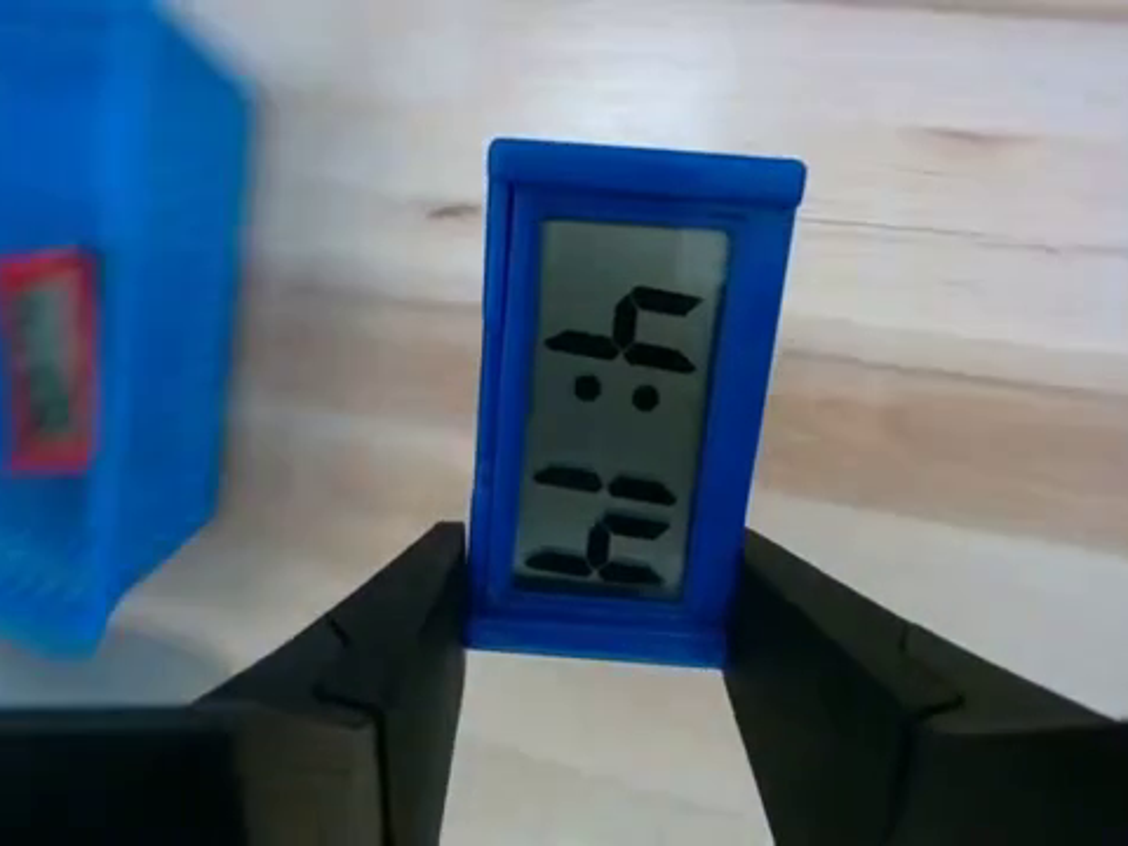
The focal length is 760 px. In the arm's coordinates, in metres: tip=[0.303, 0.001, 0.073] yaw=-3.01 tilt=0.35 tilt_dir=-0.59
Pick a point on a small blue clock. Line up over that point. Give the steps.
Small blue clock: pixel (638, 233)
Where the gripper would land: (593, 558)
Offset right in the image ~ 0.008 m
Offset up in the image ~ 0.043 m
Image right, in the arm's axes = (cos(yaw), sin(yaw)) = (cos(-3.01), sin(-3.01)) = (-0.991, -0.131)
Image up, in the arm's axes = (-sin(yaw), cos(yaw)) = (0.131, -0.991)
Move = offset right * image right + offset up * image up = 0.008 * (-0.991, -0.131) + 0.043 * (0.131, -0.991) = (-0.002, -0.044) m
Goal = tip + move = (0.303, 0.001) + (-0.002, -0.044) = (0.301, -0.043) m
Distance to move = sqrt((-0.002)**2 + (-0.044)**2) = 0.044 m
Lined up to begin with (within 0.02 m)? 0.044 >= 0.02, so no
